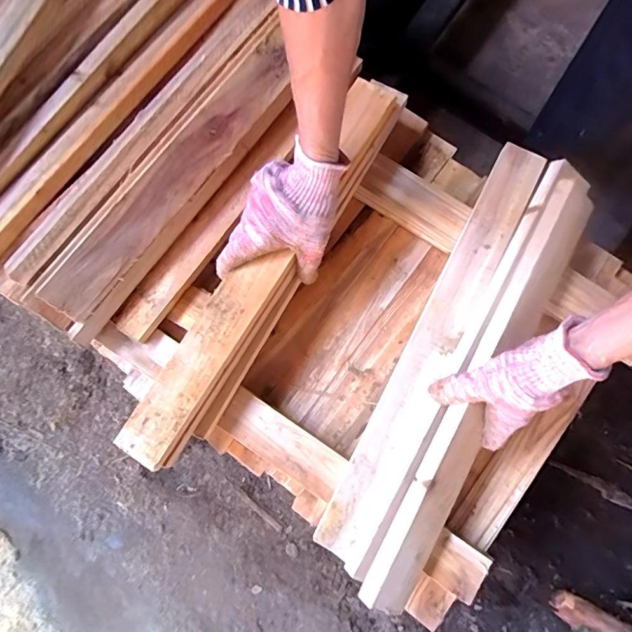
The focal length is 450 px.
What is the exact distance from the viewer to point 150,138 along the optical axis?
499 mm

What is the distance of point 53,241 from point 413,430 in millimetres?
439

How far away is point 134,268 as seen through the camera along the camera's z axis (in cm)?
49.5

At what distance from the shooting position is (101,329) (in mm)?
506

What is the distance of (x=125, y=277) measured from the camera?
49.3 cm

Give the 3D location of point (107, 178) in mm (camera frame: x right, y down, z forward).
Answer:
(-229, -151, 492)

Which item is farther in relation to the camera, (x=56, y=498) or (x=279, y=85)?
(x=56, y=498)

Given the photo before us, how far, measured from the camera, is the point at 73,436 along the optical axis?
78.6cm

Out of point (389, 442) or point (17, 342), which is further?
point (17, 342)

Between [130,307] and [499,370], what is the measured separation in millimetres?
402

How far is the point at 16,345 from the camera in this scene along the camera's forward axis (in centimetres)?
83.7

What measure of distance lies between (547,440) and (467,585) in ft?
0.623

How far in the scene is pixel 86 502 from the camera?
0.761 m

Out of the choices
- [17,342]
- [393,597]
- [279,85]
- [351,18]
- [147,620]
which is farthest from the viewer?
[17,342]

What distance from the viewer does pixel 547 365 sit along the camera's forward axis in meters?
0.382

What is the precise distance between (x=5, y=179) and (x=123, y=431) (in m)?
0.341

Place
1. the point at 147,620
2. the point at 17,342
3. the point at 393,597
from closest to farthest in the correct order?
the point at 393,597 → the point at 147,620 → the point at 17,342

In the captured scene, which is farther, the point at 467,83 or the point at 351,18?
the point at 467,83

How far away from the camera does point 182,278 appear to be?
0.524 metres

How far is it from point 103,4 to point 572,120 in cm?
63.2

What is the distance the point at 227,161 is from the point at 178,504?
0.569 meters

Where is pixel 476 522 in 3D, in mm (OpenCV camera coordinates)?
(187, 240, 520)

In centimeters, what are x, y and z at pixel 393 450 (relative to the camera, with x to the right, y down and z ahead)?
(8.3, 14.4, 47.9)
